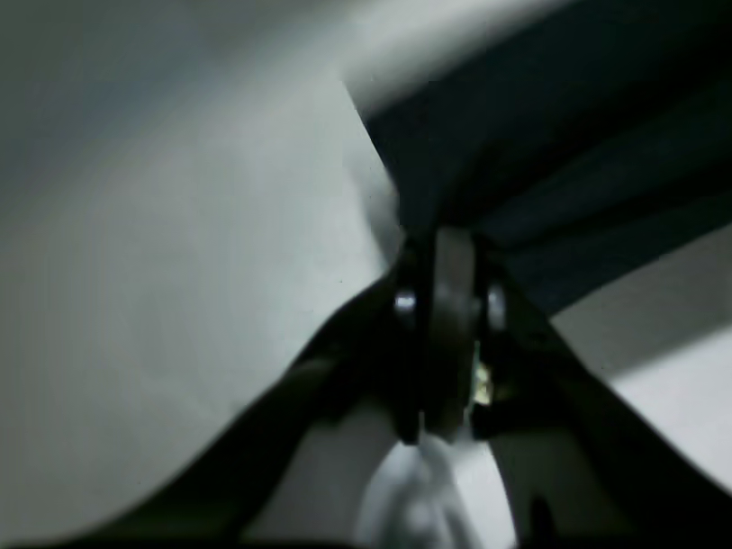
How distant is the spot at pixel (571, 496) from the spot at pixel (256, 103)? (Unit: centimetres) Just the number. 22.6
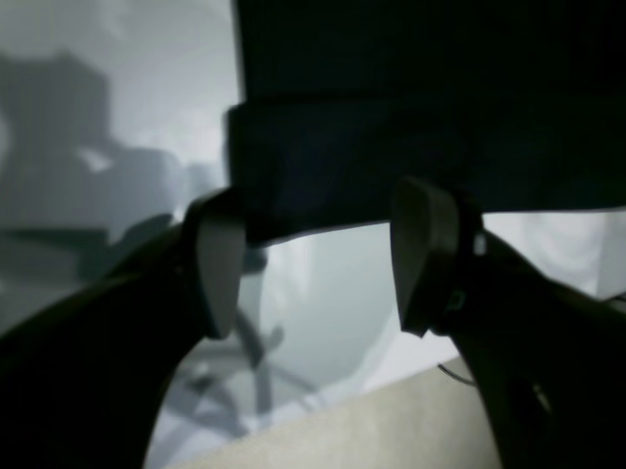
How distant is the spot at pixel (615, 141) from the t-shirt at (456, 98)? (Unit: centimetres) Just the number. 19.4
